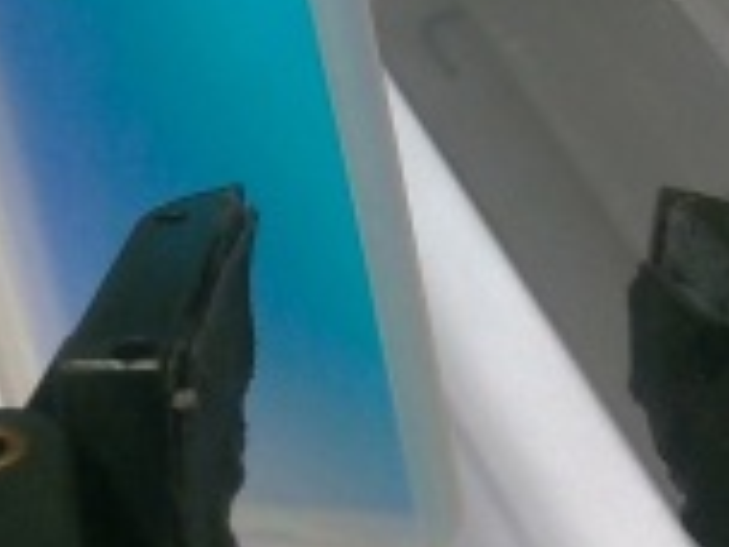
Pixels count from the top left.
> How far away from the viewer does the case @ (122,103) sit (centimetres)?
Around 14.3cm.
> Work out how far pixel (645,496) is from the camera's viewpoint. (Unit: centimetres)
Approximately 26.7cm.
> Seen from the camera, which is farther off, pixel (381,40) or pixel (357,371)?
Pixel (381,40) is more distant.
> If I'm looking through this camera, how far away is pixel (376,333) (centimetres)?
Maybe 13.3cm.
> Find out if pixel (582,131) is farther than 20cm from the camera
Answer yes or no.
yes
> How far from pixel (381,40) is the case @ (122,103) (centimetres)?
It's about 17.1cm.
